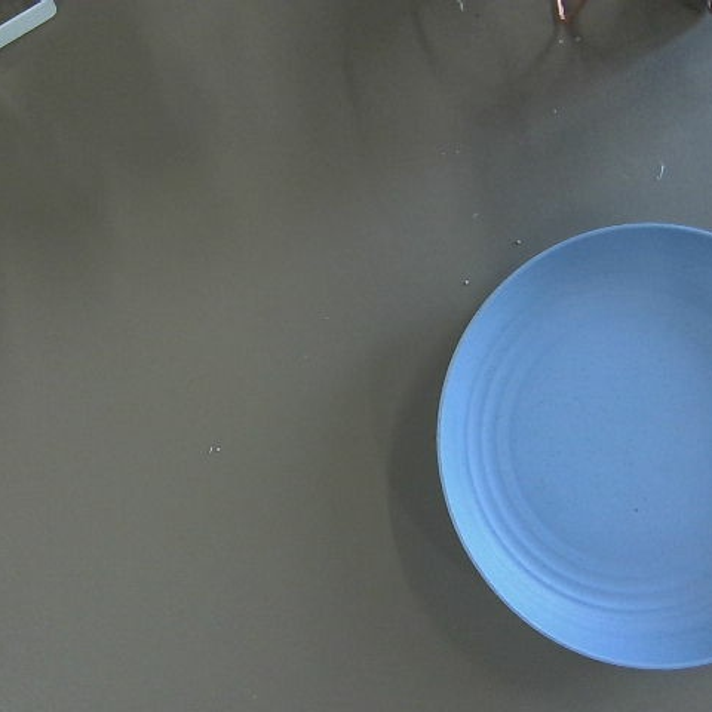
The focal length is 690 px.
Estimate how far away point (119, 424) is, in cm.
37.0
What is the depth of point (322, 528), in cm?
37.1
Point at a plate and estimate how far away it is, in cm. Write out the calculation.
Pixel: (610, 416)
Endpoints: (608, 229), (608, 660)
Span in the image = 660 - 229 = 431 px
Real span: about 22.2 cm
Distance from the camera = focal length * real span / span in the image = 690 * 22.2 / 431 = 35.5 cm
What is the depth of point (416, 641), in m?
0.370
